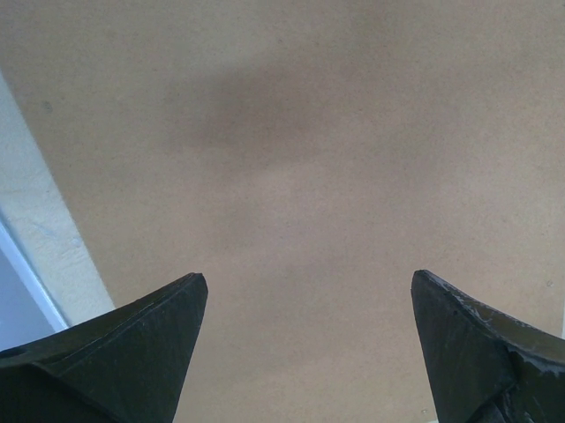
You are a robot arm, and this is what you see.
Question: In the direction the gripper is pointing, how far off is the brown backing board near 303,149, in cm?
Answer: 9.4

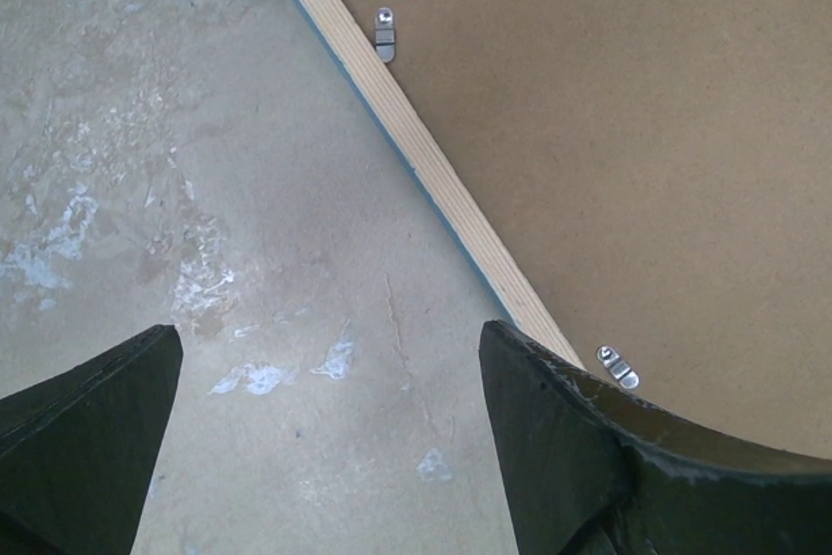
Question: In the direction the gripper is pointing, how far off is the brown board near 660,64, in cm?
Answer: 13.8

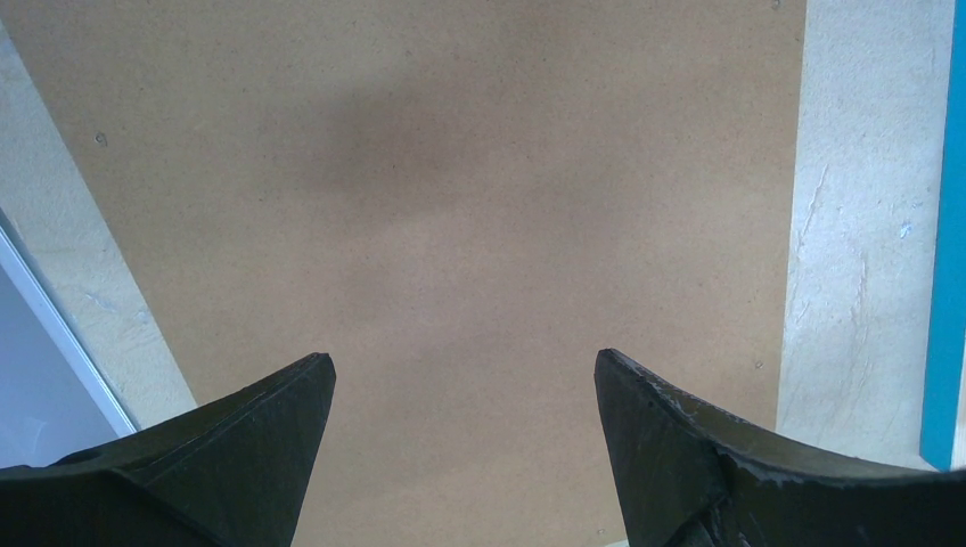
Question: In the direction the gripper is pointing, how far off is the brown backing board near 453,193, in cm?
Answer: 9.4

